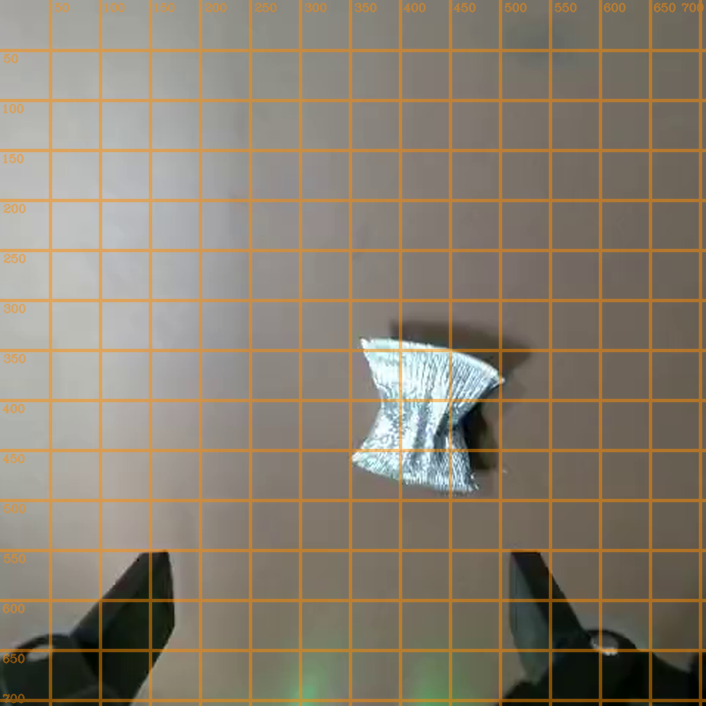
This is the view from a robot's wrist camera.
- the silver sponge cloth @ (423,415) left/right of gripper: right
